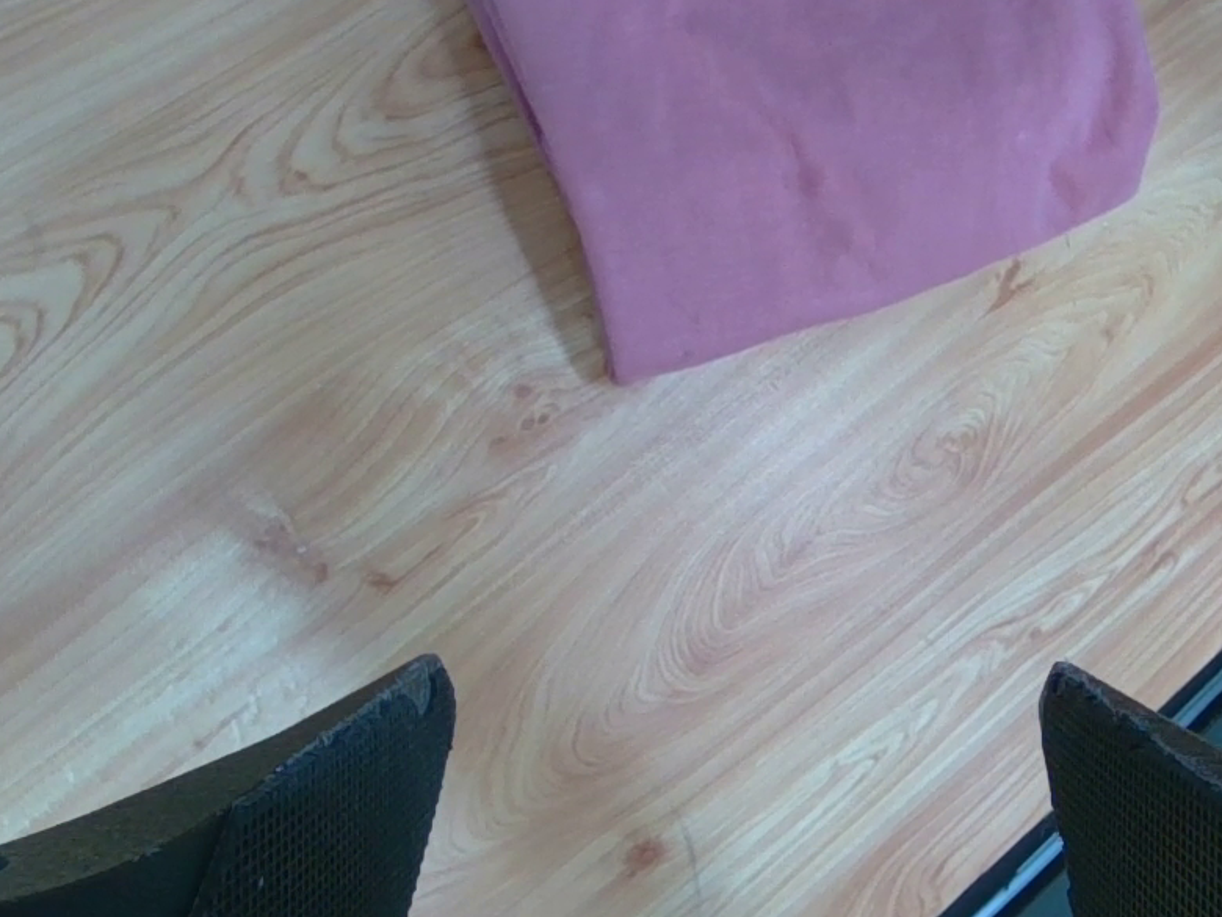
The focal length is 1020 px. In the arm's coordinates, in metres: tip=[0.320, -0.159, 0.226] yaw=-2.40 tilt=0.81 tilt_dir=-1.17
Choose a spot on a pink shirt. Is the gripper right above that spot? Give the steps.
Pink shirt: at (838, 146)
Going straight down, the gripper lands at: (539, 537)
Offset right in the image ≈ 0.109 m
Offset up in the image ≈ 0.140 m
Image right, in the arm's axes = (cos(yaw), sin(yaw)) = (cos(-2.40), sin(-2.40)) = (-0.737, -0.675)
Image up, in the arm's axes = (-sin(yaw), cos(yaw)) = (0.675, -0.737)
Move = offset right × image right + offset up × image up = 0.109 × (-0.737, -0.675) + 0.140 × (0.675, -0.737) = (0.014, -0.177) m
New position = tip + move = (0.320, -0.159) + (0.014, -0.177) = (0.334, -0.336) m
Length of the move = √(0.014² + (-0.177)²) = 0.178 m
Lined up (within 0.02 m)? 0.178 ≥ 0.02, so no
